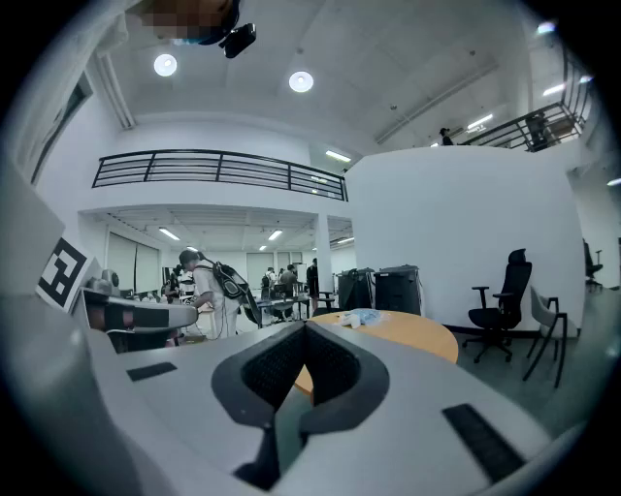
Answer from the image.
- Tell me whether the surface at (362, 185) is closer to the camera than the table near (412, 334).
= No.
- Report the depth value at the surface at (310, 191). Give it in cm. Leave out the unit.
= 328.3
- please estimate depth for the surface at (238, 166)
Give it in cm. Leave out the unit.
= 253.7
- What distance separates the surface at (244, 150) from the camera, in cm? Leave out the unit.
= 268.5
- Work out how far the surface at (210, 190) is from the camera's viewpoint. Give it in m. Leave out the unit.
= 2.109
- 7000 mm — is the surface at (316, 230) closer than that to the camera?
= Yes.
